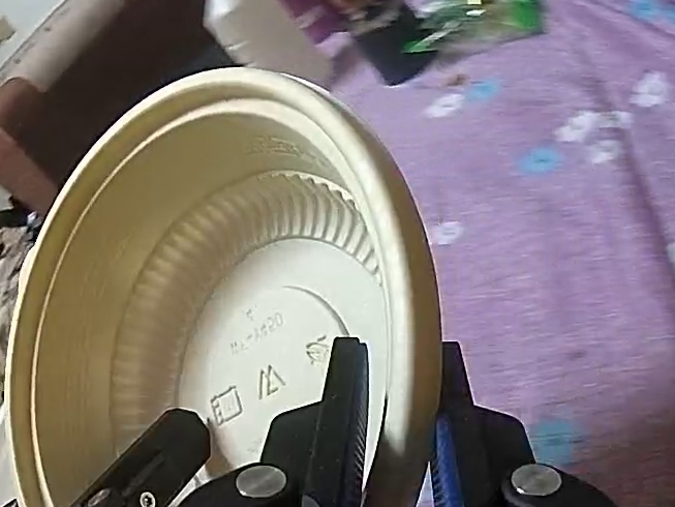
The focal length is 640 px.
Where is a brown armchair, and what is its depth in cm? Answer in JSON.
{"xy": [122, 38], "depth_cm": 159.8}
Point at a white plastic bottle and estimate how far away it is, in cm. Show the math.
Location: (248, 20)
Opposite edges: (229, 55), (285, 9)
Apparent size = √((285 - 229)² + (55 - 9)²) = 72 px
Actual size ≈ 6.7 cm
Distance = focal length · actual size / apparent size = 640 · 6.7 / 72 = 59.6 cm
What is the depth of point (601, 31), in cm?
40.2
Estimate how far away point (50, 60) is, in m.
1.397
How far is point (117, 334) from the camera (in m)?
0.186
